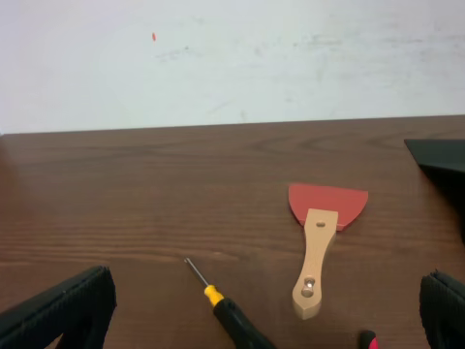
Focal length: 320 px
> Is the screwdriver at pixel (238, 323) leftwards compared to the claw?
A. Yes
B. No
A. Yes
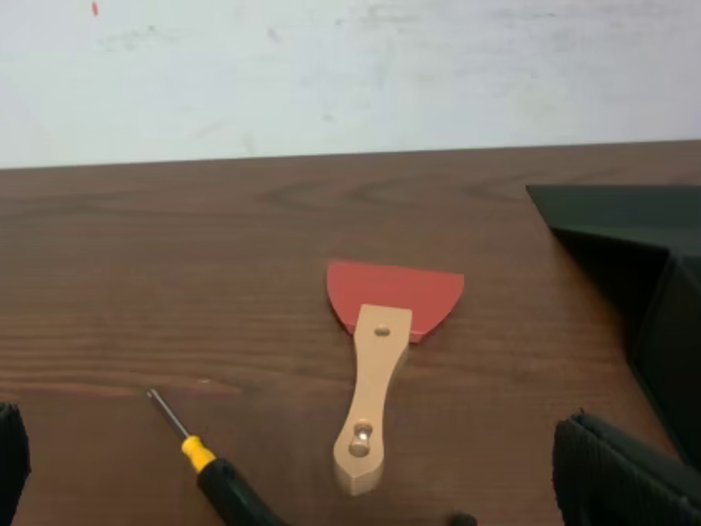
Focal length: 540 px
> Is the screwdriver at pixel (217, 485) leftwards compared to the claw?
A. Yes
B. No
A. Yes
